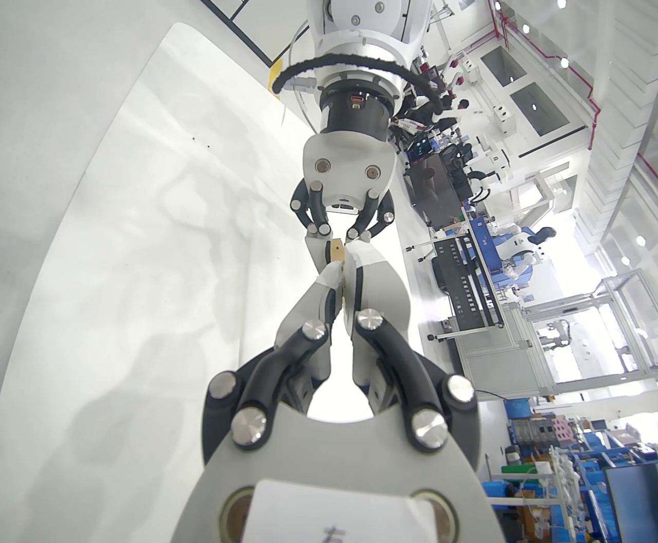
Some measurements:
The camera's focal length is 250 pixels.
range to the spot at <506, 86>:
18 feet.
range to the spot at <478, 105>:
19 feet.
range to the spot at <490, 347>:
9 feet.
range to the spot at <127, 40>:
3 feet.
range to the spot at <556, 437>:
13 feet.
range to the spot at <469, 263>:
9 feet.
